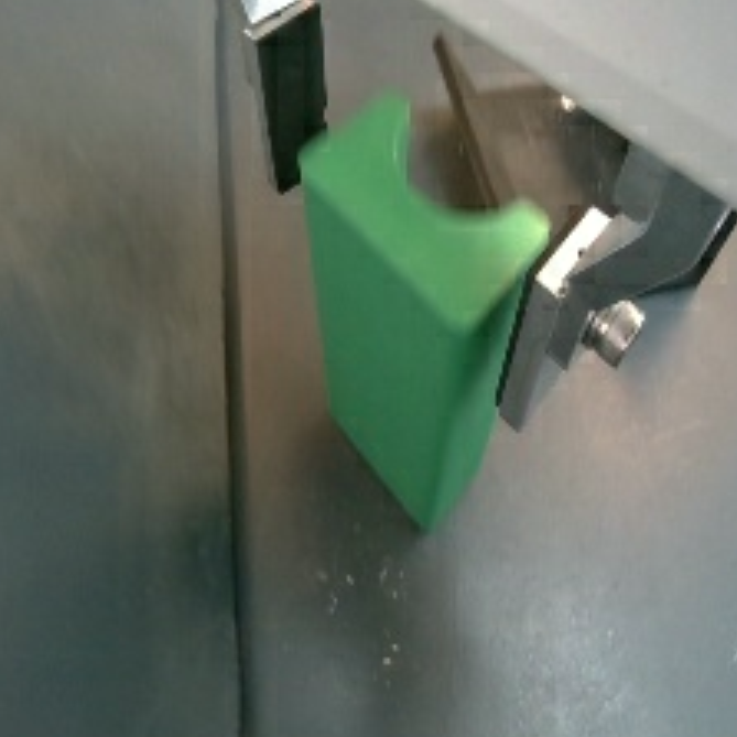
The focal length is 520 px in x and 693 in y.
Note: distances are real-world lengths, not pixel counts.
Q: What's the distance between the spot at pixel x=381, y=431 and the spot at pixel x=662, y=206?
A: I'd say 11.2 centimeters.
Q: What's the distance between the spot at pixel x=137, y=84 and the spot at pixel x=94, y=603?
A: I'd say 18.5 centimeters.
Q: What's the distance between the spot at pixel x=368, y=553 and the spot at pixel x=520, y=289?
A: I'd say 10.4 centimeters.
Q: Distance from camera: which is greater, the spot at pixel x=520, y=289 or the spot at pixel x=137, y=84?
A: The spot at pixel x=137, y=84 is further.
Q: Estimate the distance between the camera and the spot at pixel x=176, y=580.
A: It's 16.7 centimeters away.
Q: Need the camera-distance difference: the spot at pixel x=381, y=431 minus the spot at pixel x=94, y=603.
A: It's 3.4 centimeters farther away.
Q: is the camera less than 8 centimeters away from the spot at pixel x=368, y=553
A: No
